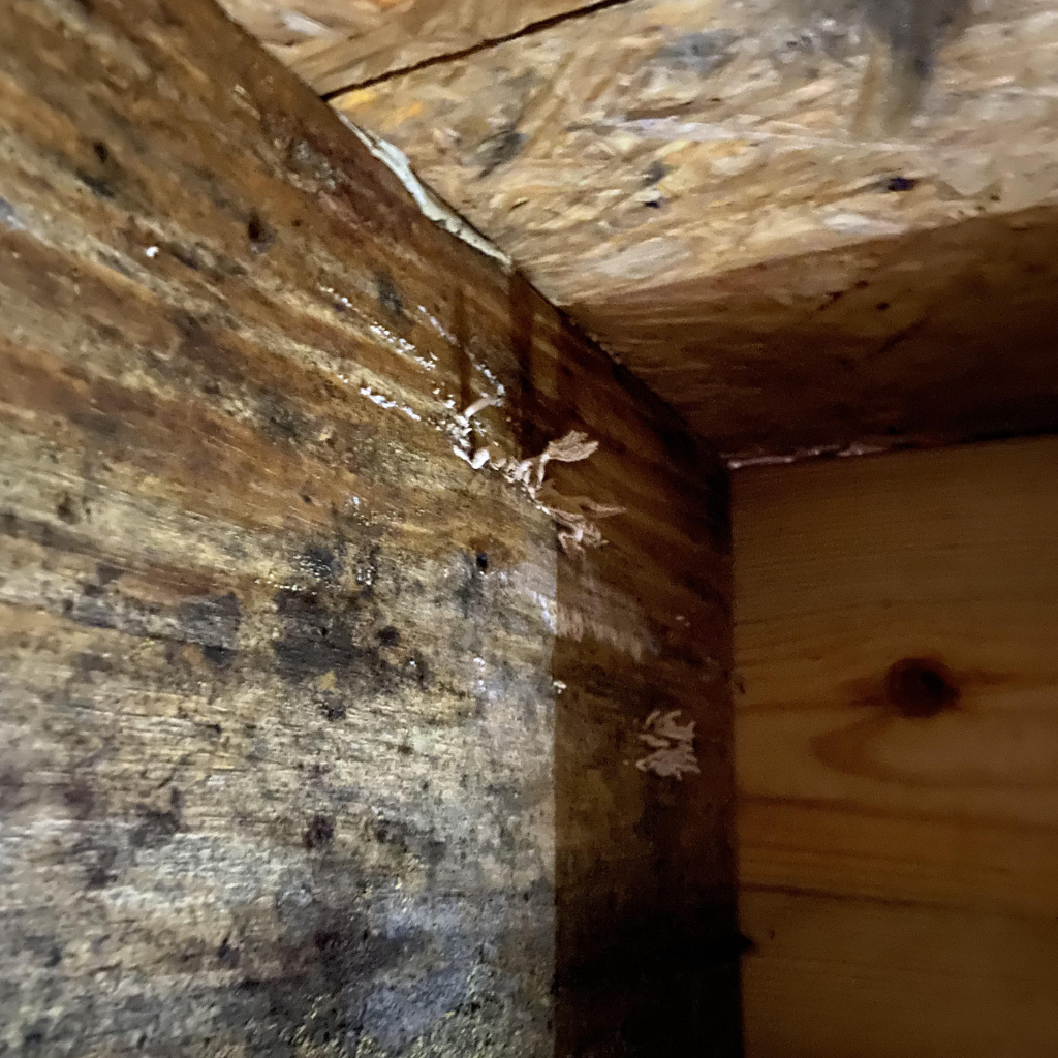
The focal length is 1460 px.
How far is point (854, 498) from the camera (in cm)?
47.7
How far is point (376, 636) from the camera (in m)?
0.31
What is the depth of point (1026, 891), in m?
0.42
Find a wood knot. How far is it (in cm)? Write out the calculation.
Pixel: (921, 687)
Edge pixels: (885, 679), (959, 695)
Size in pixels = √((959 − 885)² + (695 − 679)²) = 76 px
Actual size ≈ 2.3 cm
Depth = focal length × actual size ÷ size in pixels = 1460 × 2.3 ÷ 76 = 44.2 cm
